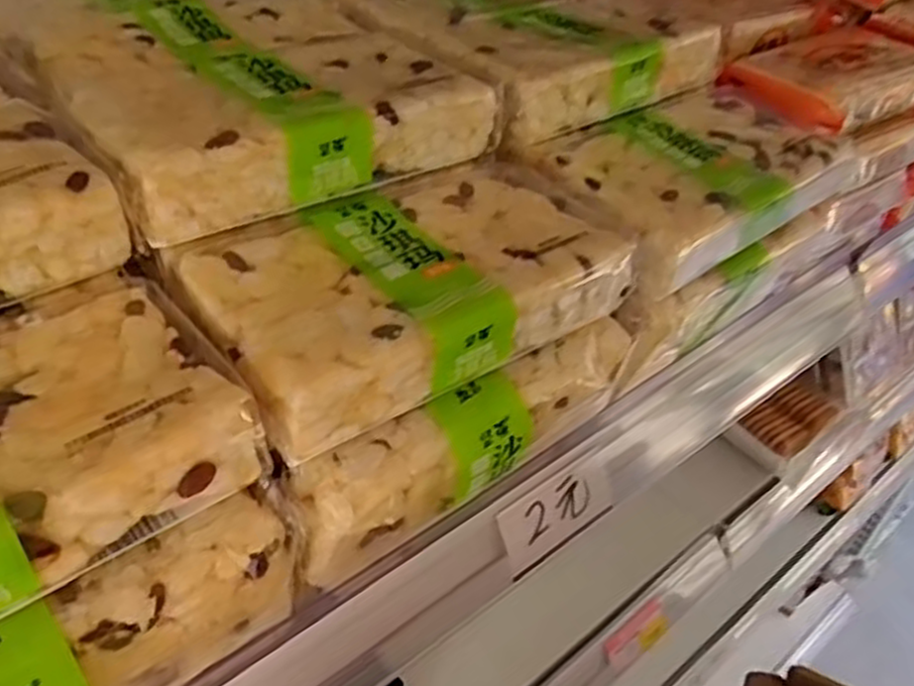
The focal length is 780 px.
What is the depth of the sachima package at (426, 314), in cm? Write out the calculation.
Edge pixels: (264, 422), (635, 246)
Physical span: about 15.2 cm
Span in the image = sqrt((635 - 264)^2 + (422 - 246)^2) = 411 px
Depth = focal length * physical span / span in the image = 780 * 15.2 / 411 = 28.8 cm
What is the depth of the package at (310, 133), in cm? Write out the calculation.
Edge pixels: (126, 193), (492, 89)
Physical span: about 15.5 cm
Span in the image = sqrt((492 - 126)^2 + (193 - 89)^2) = 380 px
Depth = focal length * physical span / span in the image = 780 * 15.5 / 380 = 31.8 cm
